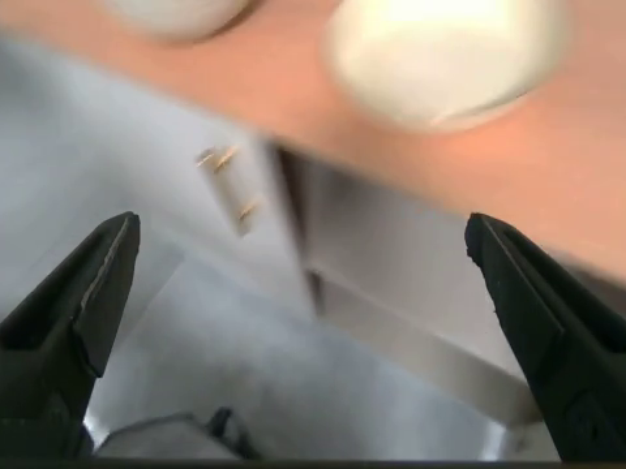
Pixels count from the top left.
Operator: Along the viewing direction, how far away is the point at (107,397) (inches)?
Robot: 38.2 in
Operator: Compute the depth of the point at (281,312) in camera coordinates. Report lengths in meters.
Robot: 1.007 m
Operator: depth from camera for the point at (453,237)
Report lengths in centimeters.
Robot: 60.8 cm
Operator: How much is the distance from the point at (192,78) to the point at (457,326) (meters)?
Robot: 0.439 m
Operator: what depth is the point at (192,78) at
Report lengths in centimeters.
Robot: 29.2 cm
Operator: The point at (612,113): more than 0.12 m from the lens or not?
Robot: Yes
